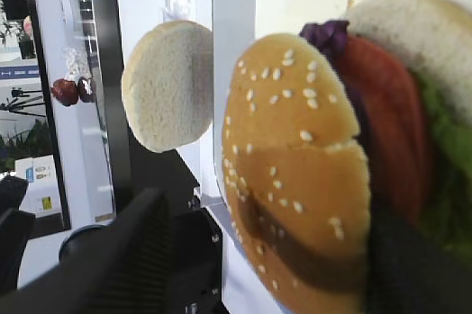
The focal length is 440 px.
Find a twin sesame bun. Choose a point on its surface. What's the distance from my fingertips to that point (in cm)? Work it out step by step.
Where the fingertips would meet: at (260, 224), depth ≈ 11.9 cm
Twin sesame bun: at (167, 76), depth ≈ 27.1 cm
Forward = object depth − fingertip depth = 27.1 − 11.9 = 15.2 cm
Right of the fingertips ≈ -5.8 cm
Down from the fingertips ≈ -5.0 cm
Distance = √(forward² + right² + down²) = √(15.2² + (-5.8)² + (-5.0)²) = 17.0 cm
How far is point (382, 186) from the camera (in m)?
0.12
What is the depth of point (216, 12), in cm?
26.2
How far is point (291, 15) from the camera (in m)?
0.23
